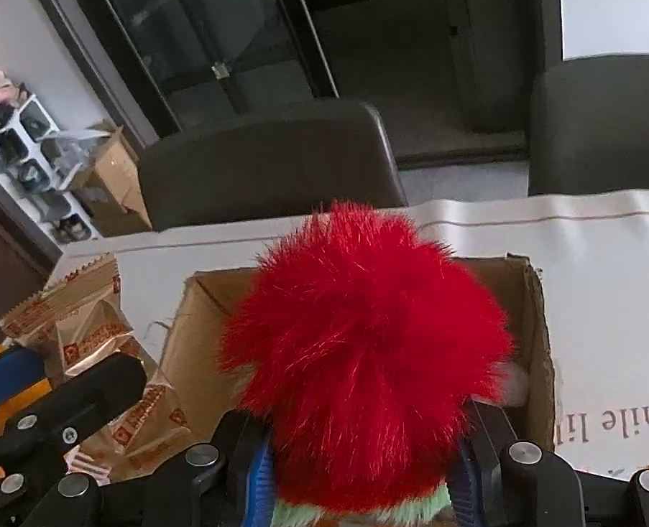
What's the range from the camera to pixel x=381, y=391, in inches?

About 3.1 inches.

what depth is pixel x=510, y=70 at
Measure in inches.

Around 53.2 inches.

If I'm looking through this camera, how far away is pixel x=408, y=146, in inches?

I'd estimate 66.9 inches.

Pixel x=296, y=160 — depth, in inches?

The depth is 20.4 inches.

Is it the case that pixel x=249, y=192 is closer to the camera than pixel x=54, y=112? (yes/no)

yes

